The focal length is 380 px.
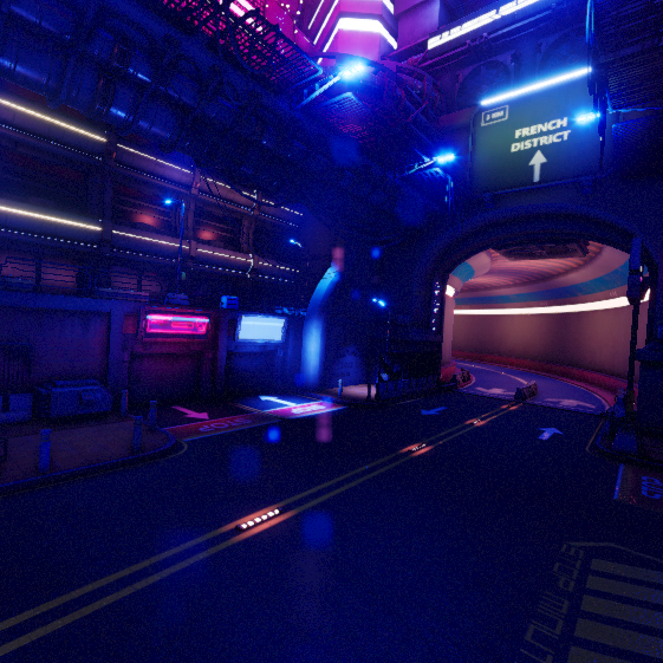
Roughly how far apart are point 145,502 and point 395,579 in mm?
5849

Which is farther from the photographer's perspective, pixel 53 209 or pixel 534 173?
pixel 534 173

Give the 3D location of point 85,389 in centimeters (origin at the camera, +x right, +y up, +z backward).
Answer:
(-926, -218, -1426)

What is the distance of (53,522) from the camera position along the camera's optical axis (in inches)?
305

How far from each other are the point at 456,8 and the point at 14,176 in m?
32.3

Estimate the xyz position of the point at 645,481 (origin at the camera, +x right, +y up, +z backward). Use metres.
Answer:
(10.16, -4.85, -12.22)

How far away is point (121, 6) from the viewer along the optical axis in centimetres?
982

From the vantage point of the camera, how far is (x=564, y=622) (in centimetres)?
591

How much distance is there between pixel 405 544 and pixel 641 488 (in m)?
8.85

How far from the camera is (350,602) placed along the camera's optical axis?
6046 mm

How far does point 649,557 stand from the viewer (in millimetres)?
7868

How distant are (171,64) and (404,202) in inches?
569

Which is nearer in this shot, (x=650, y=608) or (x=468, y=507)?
(x=650, y=608)

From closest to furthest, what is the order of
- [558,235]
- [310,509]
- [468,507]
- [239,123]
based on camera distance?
[310,509]
[468,507]
[239,123]
[558,235]

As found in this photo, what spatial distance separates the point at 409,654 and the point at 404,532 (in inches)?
123

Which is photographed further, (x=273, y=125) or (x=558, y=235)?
(x=558, y=235)

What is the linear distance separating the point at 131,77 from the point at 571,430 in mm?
22778

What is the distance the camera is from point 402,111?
73.6 feet

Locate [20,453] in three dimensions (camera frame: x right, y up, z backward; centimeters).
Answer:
(-883, -346, -1076)

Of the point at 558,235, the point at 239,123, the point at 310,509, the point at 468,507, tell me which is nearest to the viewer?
the point at 310,509

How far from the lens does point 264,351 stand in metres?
23.6

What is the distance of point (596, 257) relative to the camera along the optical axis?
3081cm

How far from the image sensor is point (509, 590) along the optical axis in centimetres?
657
